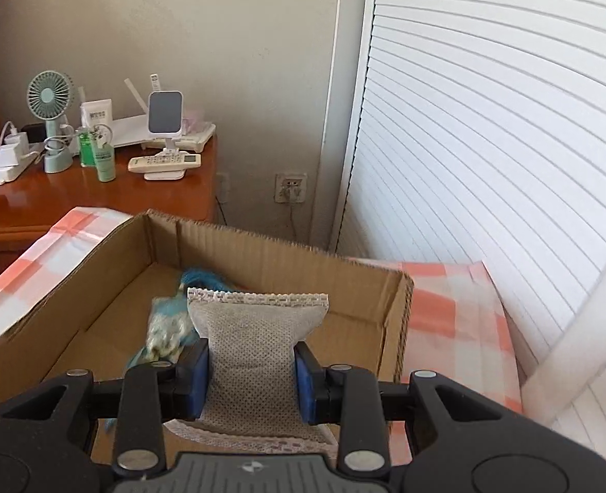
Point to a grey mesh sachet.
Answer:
(255,349)

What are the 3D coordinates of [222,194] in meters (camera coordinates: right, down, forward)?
(-0.219, -0.143, 1.025)

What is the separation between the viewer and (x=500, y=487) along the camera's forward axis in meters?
0.047

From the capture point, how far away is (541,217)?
0.346m

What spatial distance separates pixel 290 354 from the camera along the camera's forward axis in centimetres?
12.8

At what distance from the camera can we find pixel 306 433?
122 millimetres

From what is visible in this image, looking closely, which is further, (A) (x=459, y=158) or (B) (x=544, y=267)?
(A) (x=459, y=158)

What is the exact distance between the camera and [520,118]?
1.202 feet

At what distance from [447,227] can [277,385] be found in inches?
18.76

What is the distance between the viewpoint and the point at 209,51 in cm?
78.7

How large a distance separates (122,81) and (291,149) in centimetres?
46.2

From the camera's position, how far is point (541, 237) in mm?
349

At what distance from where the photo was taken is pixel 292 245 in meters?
0.324

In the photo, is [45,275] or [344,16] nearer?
[45,275]

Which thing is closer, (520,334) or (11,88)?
(520,334)

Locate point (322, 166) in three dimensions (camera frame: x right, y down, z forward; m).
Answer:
(0.053, -0.211, 1.007)

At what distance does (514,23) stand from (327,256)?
13.84 inches

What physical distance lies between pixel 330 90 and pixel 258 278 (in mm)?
683
